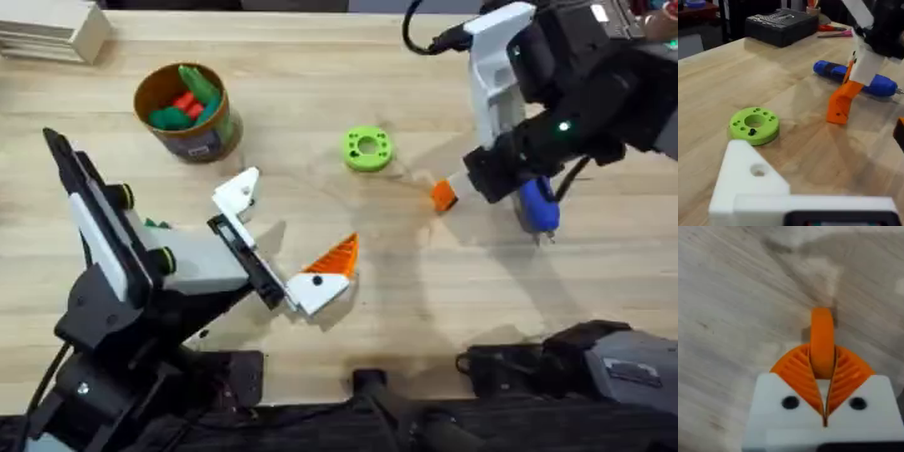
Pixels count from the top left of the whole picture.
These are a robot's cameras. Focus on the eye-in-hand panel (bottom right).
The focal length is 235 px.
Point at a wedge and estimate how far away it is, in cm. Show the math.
Location: (822, 341)
Endpoints: (809, 343), (834, 343)
Size in pixels = 834 - 809 = 25 px
True size ≈ 1.9 cm
Distance = focal length × true size / size in pixels = 235 × 1.9 / 25 = 17.9 cm
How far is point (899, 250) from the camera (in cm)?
23.3
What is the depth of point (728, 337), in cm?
26.7
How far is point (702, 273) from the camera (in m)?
0.245
